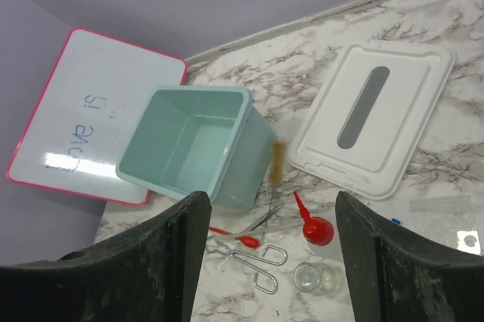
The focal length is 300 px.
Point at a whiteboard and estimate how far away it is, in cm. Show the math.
Location: (107, 75)
Edge pixels: (74, 192), (121, 41)
Size in the image = √((121 - 74)² + (192 - 41)²) = 158 px
True size ≈ 40.8 cm
Distance from the camera = focal length × true size / size in the image = 300 × 40.8 / 158 = 77.5 cm
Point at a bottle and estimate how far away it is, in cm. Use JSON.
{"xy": [319, 227], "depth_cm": 34.8}
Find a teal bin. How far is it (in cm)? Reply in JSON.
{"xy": [198, 149], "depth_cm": 71.8}
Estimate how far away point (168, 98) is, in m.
0.653
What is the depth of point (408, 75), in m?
0.509
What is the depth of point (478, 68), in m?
0.469
